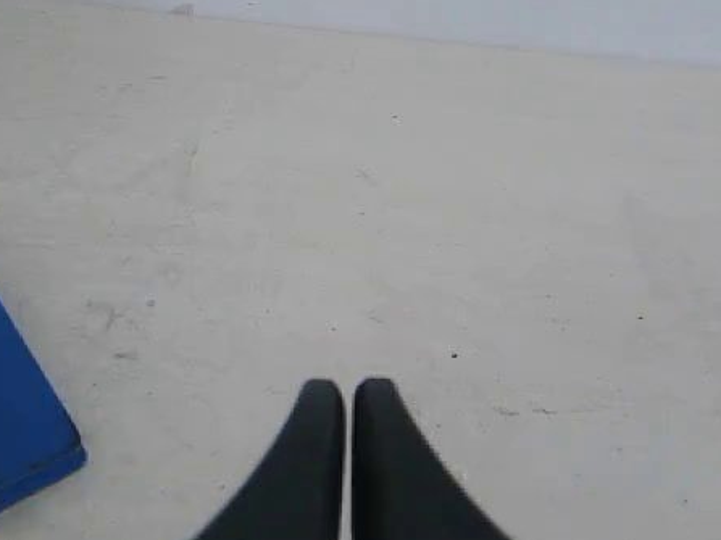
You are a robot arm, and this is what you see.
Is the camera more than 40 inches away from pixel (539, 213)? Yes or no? no
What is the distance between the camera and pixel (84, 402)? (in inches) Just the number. 13.3
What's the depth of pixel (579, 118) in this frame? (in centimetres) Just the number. 55.7
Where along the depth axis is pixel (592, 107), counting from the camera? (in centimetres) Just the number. 57.1
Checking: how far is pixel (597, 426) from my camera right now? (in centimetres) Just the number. 34.1
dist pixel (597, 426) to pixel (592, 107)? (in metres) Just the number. 0.302
